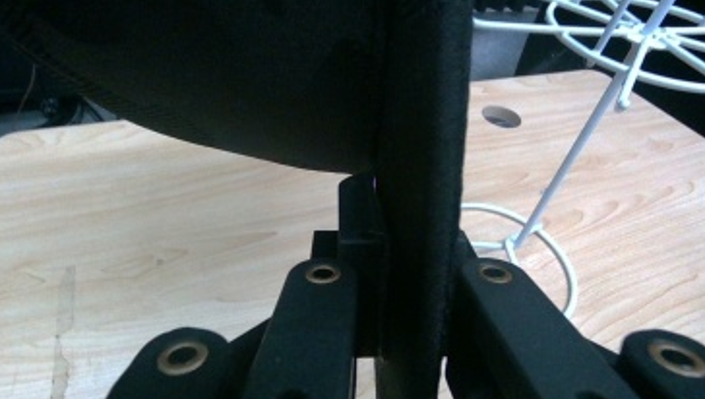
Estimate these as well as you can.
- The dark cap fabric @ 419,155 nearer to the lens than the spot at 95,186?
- Yep.
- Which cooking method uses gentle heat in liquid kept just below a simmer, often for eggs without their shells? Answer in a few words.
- Poaching
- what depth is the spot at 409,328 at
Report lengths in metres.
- About 0.07 meters.
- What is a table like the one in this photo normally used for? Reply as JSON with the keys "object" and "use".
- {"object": "table", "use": "holding things or working on"}
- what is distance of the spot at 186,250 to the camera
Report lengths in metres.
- About 0.32 meters.
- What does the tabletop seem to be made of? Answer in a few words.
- Wood or wood-look laminate
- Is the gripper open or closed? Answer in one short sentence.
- The gripper is closed on something dark.
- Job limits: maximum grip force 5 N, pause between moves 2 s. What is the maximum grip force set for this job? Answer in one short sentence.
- The maximum grip force is 5 N.
